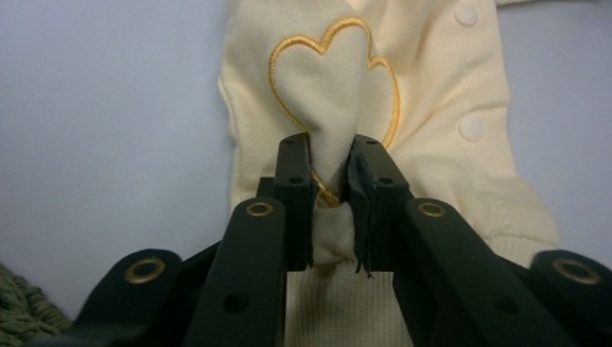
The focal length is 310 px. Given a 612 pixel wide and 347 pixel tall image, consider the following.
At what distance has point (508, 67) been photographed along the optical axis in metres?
0.130

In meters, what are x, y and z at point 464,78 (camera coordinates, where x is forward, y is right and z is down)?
(0.120, 0.061, -0.037)

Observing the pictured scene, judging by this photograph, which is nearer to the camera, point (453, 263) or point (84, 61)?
point (453, 263)

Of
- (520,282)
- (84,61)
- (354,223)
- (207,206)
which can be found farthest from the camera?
(84,61)

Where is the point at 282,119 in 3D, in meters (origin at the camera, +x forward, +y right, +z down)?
(0.113, -0.009, -0.020)

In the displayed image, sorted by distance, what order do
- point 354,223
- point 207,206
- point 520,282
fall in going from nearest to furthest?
point 520,282 → point 354,223 → point 207,206

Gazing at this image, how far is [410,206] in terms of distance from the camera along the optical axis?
0.077 meters

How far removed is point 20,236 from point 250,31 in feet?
0.354

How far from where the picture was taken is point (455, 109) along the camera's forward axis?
11.6 centimetres

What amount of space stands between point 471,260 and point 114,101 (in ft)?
0.462

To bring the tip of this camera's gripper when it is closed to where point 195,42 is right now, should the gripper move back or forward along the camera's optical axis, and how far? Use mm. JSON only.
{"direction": "forward", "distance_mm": 31}

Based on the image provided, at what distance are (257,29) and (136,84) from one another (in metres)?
0.064

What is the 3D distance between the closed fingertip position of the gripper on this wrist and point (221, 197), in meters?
0.041

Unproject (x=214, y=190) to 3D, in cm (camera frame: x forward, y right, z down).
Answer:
(11.5, -3.4, 0.6)

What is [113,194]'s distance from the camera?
11.5 cm

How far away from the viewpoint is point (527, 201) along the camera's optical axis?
0.098m

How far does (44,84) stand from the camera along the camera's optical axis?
0.135 metres

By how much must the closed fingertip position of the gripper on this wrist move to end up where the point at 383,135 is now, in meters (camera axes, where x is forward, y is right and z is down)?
(0.008, 0.020, -0.017)

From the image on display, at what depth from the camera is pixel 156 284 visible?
5.8 centimetres

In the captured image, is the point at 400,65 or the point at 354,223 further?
the point at 400,65

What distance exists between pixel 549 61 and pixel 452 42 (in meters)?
0.052

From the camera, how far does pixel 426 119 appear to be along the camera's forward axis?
0.120 metres

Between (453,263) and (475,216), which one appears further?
(475,216)

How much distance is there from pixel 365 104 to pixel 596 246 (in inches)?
3.62

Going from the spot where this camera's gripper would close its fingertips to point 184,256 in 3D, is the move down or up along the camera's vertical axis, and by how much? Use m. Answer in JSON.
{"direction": "down", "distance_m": 0.026}

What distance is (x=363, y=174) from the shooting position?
0.298 feet

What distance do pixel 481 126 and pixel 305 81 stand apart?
6.5cm
